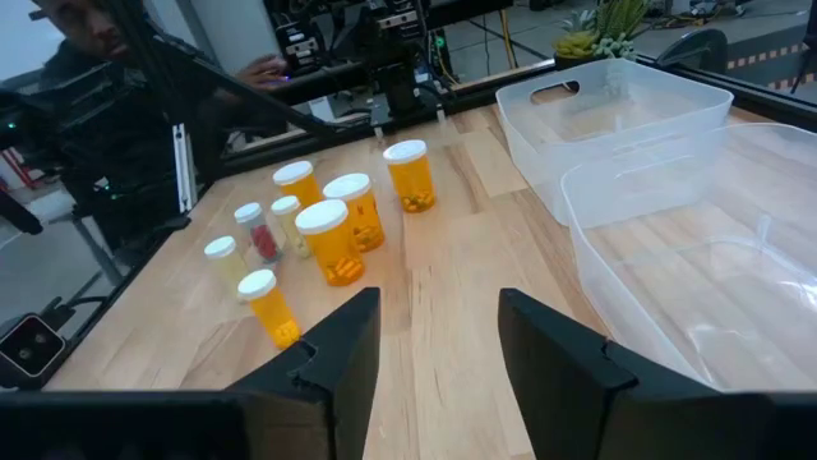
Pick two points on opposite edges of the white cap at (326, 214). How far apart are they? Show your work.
Actual size ≈ 4.5 cm
Opposite edges: (297, 227), (346, 207)
Size in pixels = √((346 - 297)² + (227 - 207)²) = 53 px
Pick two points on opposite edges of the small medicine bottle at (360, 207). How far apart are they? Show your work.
Actual size ≈ 7.4 cm
Opposite edges: (340, 177), (382, 241)
Size in pixels = √((382 - 340)² + (241 - 177)²) = 77 px
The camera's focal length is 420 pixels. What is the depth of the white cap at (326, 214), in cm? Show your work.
Depth = focal length × actual size / size in pixels = 420 × 4.5 / 53 = 35.7 cm
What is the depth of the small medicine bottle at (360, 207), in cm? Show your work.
Depth = focal length × actual size / size in pixels = 420 × 7.4 / 77 = 40.4 cm
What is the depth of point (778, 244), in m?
0.279
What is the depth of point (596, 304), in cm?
27.7
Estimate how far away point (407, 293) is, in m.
0.342
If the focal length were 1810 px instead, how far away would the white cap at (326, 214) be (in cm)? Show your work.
Depth = focal length × actual size / size in pixels = 1810 × 4.5 / 53 = 153.7 cm
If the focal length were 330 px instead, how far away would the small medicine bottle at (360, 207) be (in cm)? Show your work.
Depth = focal length × actual size / size in pixels = 330 × 7.4 / 77 = 31.7 cm
